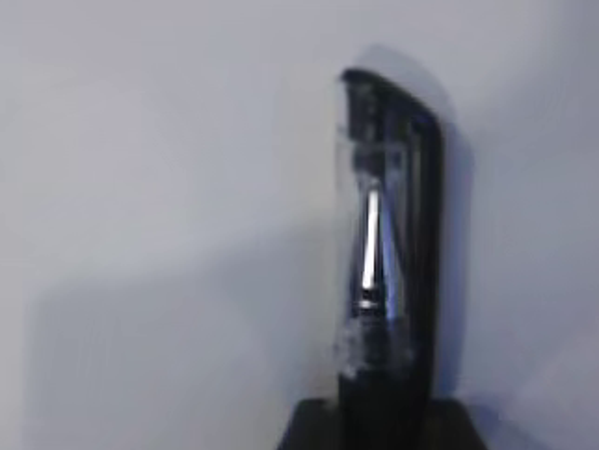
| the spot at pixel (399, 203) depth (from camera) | 11.2 cm |
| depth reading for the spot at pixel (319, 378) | 12.4 cm |
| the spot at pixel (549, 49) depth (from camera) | 11.5 cm |
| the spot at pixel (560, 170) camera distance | 11.7 cm |
